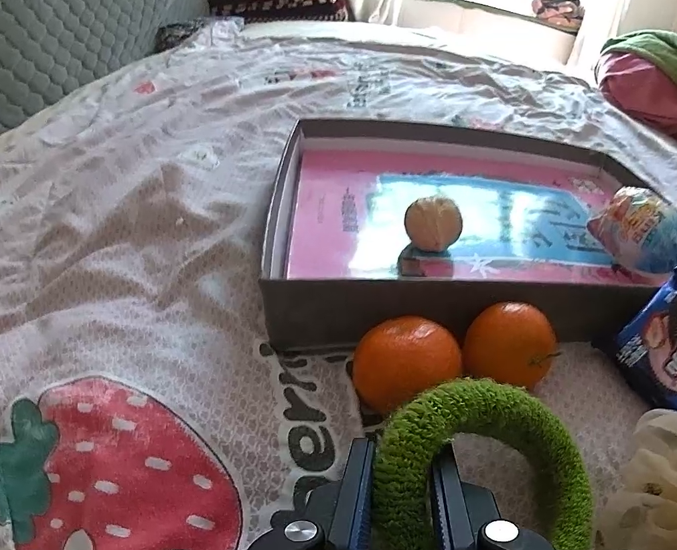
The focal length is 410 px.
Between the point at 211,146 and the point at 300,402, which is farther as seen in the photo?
the point at 211,146

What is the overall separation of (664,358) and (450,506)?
132 mm

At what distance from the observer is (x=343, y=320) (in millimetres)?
165

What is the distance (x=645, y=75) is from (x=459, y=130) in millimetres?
792

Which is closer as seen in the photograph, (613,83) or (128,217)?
(128,217)

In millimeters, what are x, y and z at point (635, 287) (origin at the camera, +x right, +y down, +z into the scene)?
(139, 1, 160)

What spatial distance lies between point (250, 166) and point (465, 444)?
260 millimetres

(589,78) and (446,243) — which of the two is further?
(589,78)

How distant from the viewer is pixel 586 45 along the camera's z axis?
222.9cm

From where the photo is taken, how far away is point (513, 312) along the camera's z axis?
14.9 centimetres

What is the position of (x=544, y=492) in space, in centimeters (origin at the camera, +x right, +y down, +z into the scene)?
(6.5, 6.9, 10.7)

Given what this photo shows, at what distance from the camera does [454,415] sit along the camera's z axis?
0.108m

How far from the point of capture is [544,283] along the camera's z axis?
15.8cm

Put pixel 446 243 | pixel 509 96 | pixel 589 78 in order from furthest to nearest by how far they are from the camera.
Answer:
pixel 589 78
pixel 509 96
pixel 446 243

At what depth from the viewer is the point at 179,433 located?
0.416ft

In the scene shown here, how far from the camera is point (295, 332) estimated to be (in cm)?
16.9

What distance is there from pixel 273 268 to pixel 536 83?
30.67 inches

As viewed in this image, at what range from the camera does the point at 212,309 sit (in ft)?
0.626

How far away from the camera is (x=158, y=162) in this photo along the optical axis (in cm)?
30.0

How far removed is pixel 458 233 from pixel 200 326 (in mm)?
140

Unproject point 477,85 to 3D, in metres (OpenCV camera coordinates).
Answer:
(0.217, -0.329, 0.619)

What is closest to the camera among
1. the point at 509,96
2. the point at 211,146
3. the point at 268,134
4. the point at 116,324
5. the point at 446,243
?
the point at 116,324

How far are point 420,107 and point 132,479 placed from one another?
0.481 m
